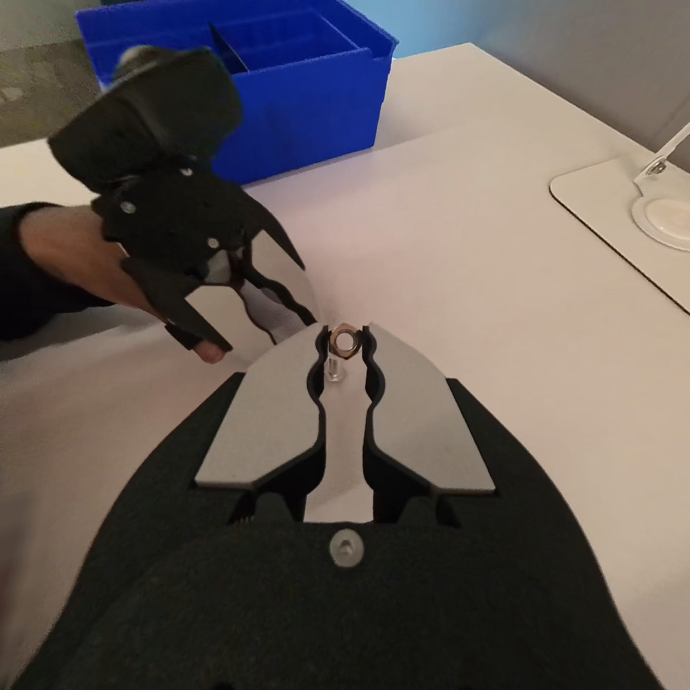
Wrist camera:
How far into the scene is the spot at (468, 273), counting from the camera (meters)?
0.282 m
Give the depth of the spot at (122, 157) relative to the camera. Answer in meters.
0.109 m
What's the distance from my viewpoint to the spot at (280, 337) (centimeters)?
24.8 cm
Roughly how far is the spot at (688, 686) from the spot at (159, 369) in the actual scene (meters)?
0.379 m
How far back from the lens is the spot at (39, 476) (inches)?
7.8 in
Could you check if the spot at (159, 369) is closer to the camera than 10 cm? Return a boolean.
False
